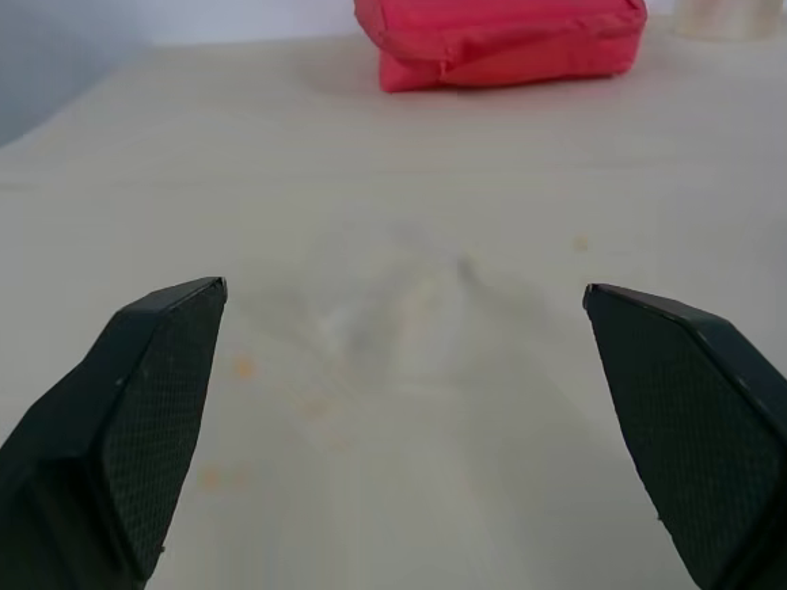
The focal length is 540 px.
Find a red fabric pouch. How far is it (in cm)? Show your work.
Pixel: (438, 27)
Edge pixels: (362, 26), (645, 10)
Span in the image = √((645 − 362)² + (26 − 10)²) = 283 px
Actual span ≈ 24.5 cm
Depth = focal length × actual span / span in the image = 540 × 24.5 / 283 = 46.7 cm
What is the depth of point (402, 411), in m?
0.184
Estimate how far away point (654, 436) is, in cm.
7.9
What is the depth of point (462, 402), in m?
0.185
